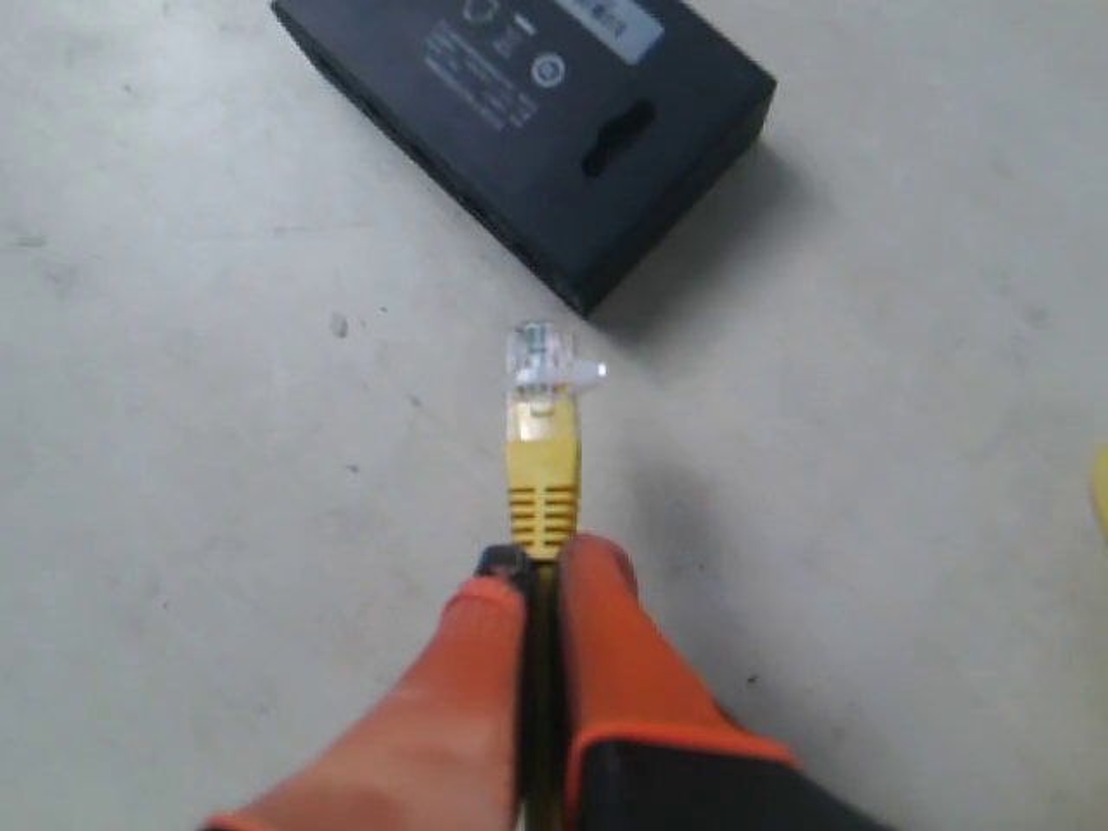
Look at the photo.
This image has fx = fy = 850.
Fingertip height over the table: 4.7 cm.
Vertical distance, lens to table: 17.0 cm.
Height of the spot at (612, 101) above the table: 2.4 cm.
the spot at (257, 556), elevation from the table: 0.0 cm.
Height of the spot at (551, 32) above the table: 2.4 cm.
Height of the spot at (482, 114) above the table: 2.4 cm.
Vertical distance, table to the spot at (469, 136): 2.4 cm.
